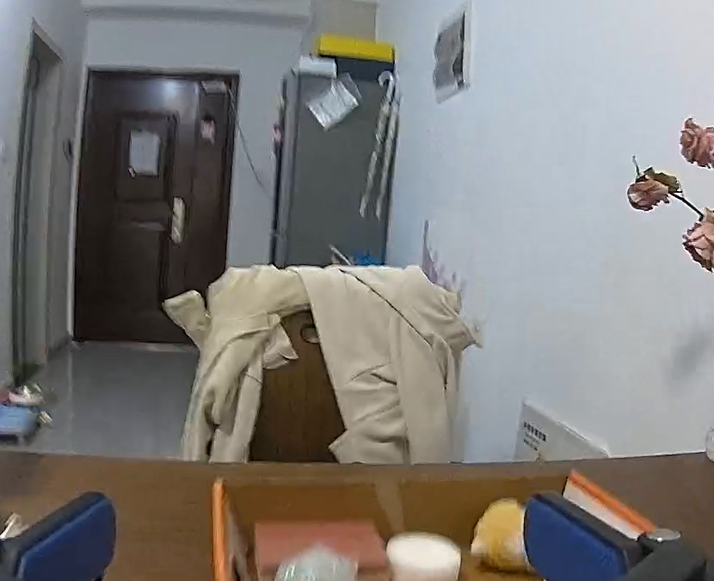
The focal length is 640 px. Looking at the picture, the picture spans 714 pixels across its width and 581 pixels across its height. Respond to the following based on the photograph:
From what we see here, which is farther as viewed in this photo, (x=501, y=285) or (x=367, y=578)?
(x=501, y=285)

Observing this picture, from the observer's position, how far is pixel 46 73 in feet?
11.970

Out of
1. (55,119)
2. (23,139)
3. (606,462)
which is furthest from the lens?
(55,119)

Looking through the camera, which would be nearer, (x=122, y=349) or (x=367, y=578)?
(x=367, y=578)

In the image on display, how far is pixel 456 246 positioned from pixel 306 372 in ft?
4.050

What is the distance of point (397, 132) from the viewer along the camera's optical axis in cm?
315.5

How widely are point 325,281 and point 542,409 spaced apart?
2.380 feet

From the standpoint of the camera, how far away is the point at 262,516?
0.502m

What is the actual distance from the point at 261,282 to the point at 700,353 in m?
0.849

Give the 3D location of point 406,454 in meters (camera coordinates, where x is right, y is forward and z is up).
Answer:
(0.098, 1.217, -0.317)

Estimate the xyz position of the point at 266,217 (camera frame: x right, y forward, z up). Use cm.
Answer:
(-67.4, 476.3, 55.0)

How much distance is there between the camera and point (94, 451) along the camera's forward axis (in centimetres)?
254.7

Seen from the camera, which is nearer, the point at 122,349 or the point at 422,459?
the point at 422,459

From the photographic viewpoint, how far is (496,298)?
1964 millimetres

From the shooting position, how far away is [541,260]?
1.701 meters

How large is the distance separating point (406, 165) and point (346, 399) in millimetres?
1955

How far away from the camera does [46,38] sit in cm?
331.4

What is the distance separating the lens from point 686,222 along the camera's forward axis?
111.4 cm

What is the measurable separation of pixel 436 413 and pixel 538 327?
575 mm

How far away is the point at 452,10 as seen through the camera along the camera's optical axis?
2.403 m

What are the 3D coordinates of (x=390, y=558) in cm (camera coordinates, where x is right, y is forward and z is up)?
(2.8, 46.5, -20.5)

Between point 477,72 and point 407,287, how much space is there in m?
1.215

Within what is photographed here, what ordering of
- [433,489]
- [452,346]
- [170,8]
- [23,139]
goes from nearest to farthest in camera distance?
[433,489] → [452,346] → [23,139] → [170,8]
